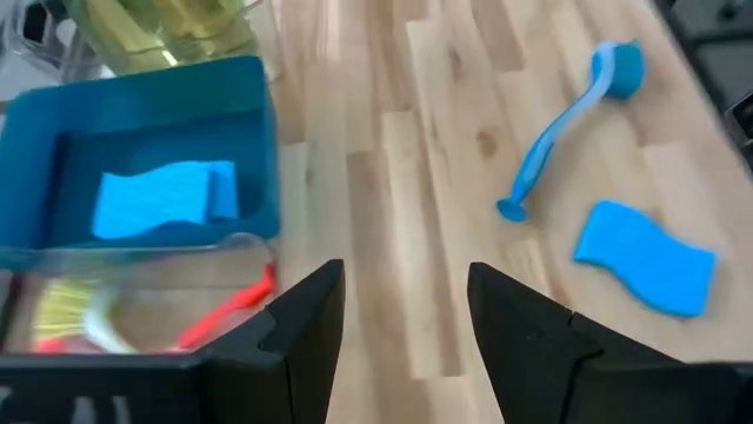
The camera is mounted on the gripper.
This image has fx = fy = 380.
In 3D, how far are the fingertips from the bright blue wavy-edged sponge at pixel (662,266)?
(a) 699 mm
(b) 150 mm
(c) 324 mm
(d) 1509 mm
c

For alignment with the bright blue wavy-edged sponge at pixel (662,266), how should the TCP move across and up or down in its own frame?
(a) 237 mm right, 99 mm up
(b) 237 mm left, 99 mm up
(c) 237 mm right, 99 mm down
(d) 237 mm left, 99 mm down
c

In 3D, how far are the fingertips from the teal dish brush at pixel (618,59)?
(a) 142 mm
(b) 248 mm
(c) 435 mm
c

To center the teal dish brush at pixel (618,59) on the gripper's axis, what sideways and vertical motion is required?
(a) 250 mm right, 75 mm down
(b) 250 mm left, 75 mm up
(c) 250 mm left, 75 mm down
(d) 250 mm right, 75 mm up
d

